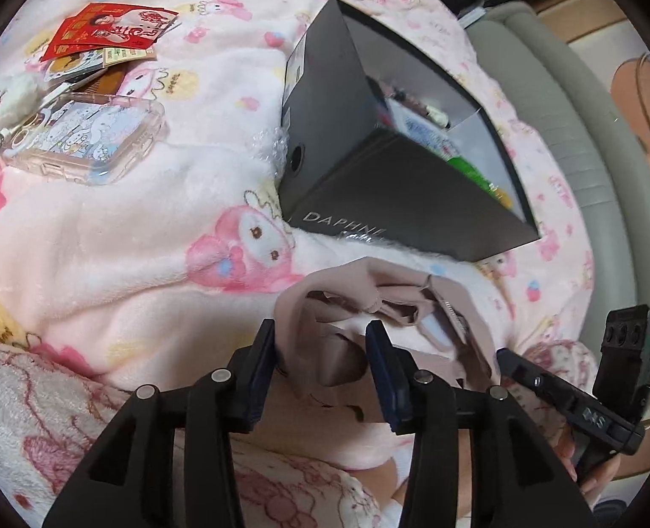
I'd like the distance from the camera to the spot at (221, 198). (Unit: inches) Close to 5.4in.
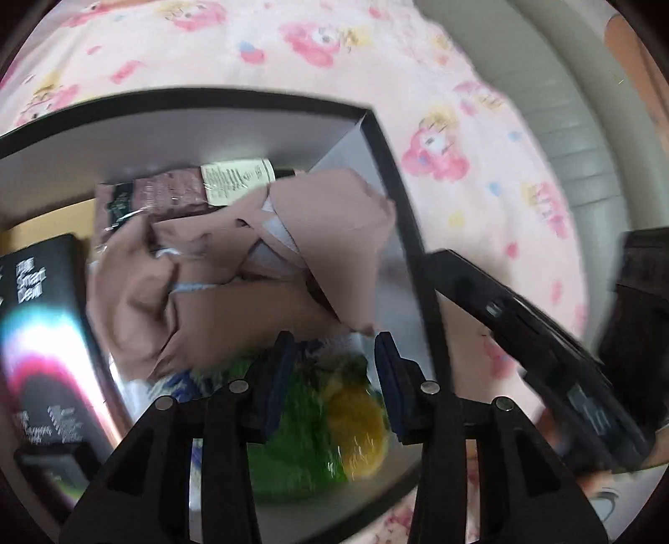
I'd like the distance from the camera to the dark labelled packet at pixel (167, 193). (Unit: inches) Close to 4.9in.
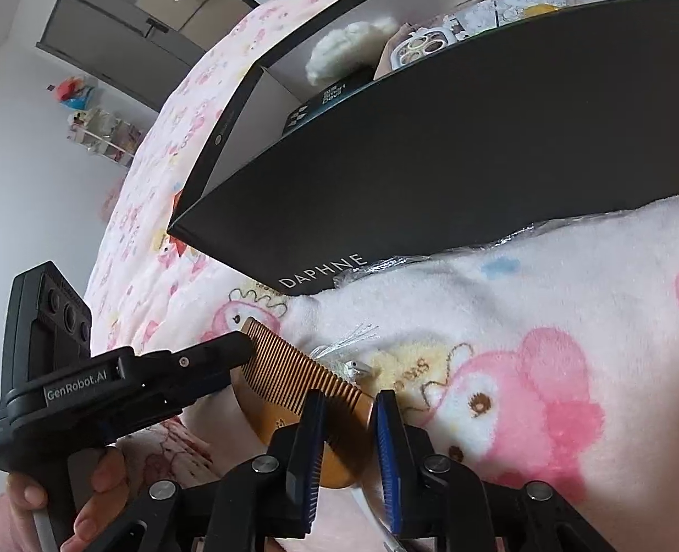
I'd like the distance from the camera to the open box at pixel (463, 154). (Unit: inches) Close to 5.0in.
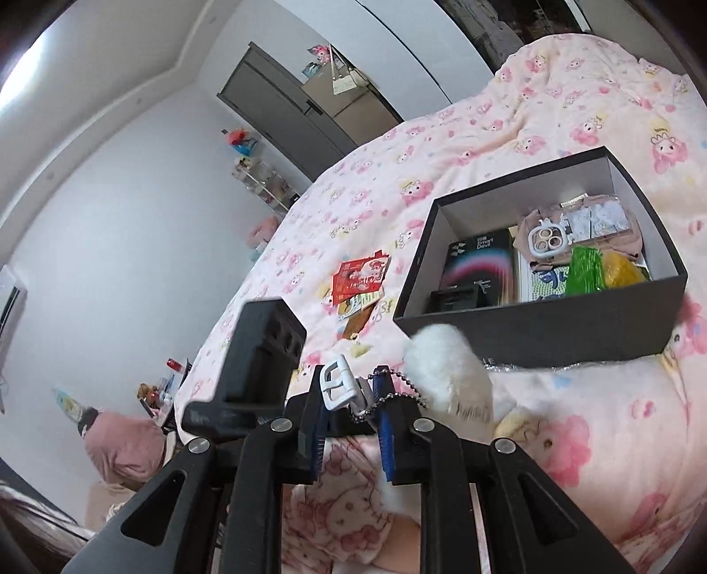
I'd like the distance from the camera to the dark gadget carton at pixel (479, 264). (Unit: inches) Close to 13.5in.
